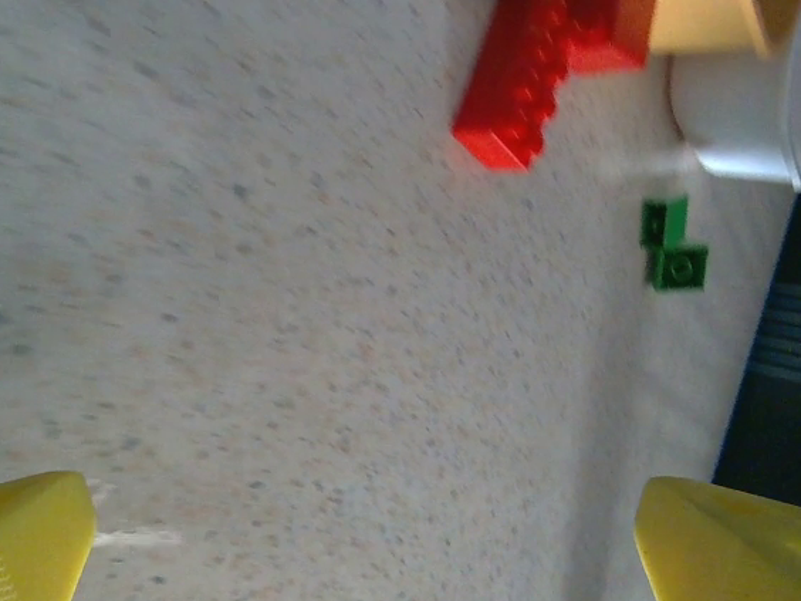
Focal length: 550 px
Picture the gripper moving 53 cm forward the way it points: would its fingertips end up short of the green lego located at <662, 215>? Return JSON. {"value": false}
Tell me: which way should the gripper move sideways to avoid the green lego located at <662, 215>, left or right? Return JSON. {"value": "left"}
